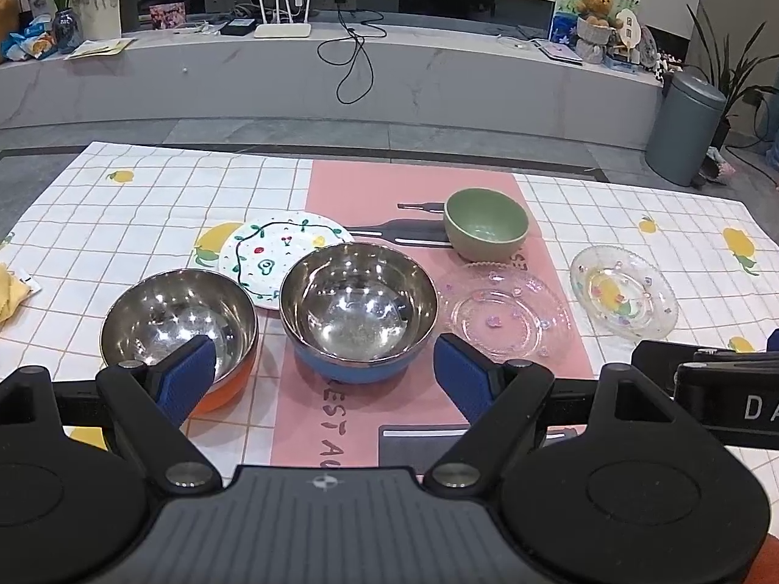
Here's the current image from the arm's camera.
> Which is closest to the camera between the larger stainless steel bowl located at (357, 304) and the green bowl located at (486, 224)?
the larger stainless steel bowl
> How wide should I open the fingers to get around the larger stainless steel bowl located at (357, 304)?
12.3 centimetres
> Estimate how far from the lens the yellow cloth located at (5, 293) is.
40.0 centimetres
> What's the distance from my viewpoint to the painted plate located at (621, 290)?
43.9 centimetres
